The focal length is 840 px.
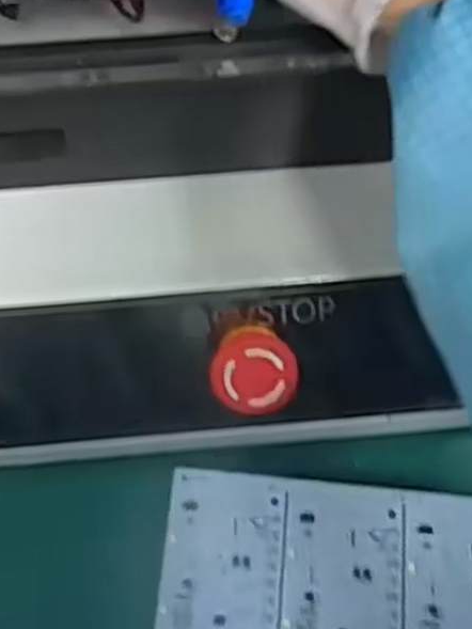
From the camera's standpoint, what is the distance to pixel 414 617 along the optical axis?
39.9 centimetres

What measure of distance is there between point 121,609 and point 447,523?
0.549ft

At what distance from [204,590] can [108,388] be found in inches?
8.68

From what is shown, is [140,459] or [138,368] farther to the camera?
[138,368]

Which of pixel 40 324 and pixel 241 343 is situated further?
pixel 40 324

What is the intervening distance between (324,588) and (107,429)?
23.4 cm

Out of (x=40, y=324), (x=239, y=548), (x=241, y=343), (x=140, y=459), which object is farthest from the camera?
(x=40, y=324)

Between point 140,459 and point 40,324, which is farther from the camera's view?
point 40,324

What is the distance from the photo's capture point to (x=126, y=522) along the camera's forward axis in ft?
1.47

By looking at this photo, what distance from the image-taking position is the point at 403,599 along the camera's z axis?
0.40 metres

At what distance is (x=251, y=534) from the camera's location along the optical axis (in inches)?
16.15

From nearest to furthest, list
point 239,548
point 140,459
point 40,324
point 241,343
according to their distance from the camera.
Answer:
point 241,343, point 239,548, point 140,459, point 40,324

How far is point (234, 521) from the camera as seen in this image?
16.20 inches

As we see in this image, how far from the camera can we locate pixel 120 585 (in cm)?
43.8

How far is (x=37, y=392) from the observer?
1.939 feet

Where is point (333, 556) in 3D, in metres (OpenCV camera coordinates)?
(0.046, 0.113, 0.407)

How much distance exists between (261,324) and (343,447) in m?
0.08

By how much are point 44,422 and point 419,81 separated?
1.364 feet

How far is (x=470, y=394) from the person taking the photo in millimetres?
285

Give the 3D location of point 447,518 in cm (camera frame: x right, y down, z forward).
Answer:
(10.1, 9.6, 41.4)

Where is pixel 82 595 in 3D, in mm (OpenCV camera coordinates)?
(-77, 139, 433)

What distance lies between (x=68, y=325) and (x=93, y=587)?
8.42 inches

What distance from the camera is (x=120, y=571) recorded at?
1.444 feet
